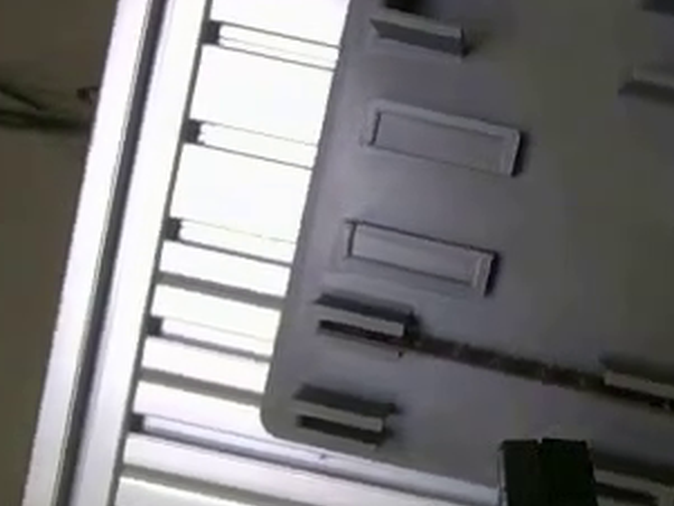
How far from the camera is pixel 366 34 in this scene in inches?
13.22

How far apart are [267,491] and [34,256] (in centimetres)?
90.0

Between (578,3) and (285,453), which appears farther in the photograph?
(285,453)

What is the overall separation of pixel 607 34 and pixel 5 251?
1.019 metres

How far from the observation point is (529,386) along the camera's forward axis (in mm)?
334

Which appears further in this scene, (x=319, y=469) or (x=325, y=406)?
(x=319, y=469)

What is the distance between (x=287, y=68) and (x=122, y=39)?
66 millimetres

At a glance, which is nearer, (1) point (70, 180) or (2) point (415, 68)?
(2) point (415, 68)

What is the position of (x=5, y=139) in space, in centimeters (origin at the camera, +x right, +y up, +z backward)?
(-41.2, 14.3, -118.2)

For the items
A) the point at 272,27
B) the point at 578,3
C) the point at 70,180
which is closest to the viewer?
the point at 578,3

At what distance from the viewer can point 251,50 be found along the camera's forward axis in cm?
35.5

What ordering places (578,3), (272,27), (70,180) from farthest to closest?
(70,180), (272,27), (578,3)

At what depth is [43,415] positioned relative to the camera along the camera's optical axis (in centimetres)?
37.5

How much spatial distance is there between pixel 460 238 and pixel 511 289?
0.028 metres

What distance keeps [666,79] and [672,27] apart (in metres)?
0.046

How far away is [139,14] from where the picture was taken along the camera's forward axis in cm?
35.7

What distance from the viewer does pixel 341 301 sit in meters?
0.338

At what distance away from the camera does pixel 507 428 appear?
0.337 m

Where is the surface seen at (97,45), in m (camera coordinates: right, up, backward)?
(-0.303, 0.266, -1.183)

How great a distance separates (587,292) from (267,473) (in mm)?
147

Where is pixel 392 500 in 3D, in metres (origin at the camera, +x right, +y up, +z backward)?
(0.023, -0.099, -0.356)

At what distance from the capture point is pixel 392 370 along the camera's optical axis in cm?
34.3

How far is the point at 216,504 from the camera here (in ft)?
1.208
